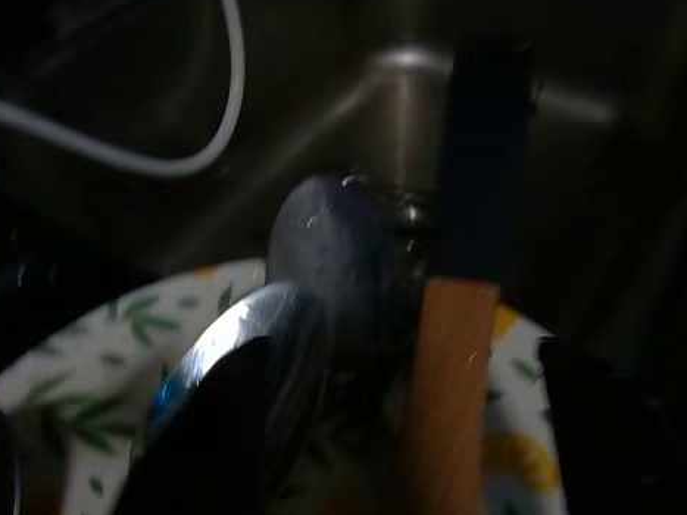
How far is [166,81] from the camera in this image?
448mm

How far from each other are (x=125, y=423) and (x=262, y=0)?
42.3 centimetres

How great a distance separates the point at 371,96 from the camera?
0.650 metres

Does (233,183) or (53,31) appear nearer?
(53,31)

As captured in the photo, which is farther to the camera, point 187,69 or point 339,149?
point 339,149

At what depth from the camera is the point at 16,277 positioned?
8.69 inches

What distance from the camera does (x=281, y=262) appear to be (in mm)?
179

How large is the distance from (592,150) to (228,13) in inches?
14.17

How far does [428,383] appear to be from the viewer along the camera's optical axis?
0.140 metres

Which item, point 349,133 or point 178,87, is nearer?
point 178,87

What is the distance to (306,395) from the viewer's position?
12.8cm

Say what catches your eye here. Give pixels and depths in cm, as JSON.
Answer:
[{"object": "spatula", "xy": [455, 375], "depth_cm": 14.0}]

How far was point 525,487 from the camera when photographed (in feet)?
0.475

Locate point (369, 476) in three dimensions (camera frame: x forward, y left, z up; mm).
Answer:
(148, -7, -56)

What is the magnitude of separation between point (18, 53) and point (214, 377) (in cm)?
33.7

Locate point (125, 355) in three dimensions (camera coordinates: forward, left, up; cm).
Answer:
(18.0, 6.7, -3.0)

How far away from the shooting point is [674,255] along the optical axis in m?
0.262
